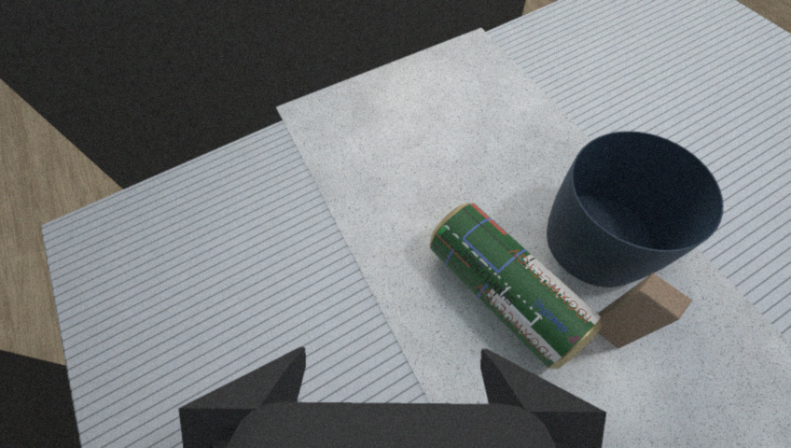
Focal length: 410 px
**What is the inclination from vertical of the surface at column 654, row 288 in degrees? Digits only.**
90

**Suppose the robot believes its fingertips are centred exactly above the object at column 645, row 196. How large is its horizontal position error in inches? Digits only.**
8.5

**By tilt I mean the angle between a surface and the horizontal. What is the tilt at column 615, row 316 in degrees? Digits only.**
90

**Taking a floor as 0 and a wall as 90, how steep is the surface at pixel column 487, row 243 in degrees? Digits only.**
3

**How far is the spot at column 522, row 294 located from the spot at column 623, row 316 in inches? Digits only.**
2.8

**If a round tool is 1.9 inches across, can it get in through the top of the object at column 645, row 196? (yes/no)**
yes

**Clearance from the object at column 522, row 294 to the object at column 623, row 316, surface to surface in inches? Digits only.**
0.2

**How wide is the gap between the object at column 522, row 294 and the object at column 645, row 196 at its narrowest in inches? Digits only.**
0.9

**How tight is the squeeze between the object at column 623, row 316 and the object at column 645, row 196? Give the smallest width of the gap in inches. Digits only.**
0.6

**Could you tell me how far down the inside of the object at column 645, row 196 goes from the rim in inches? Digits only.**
3.2

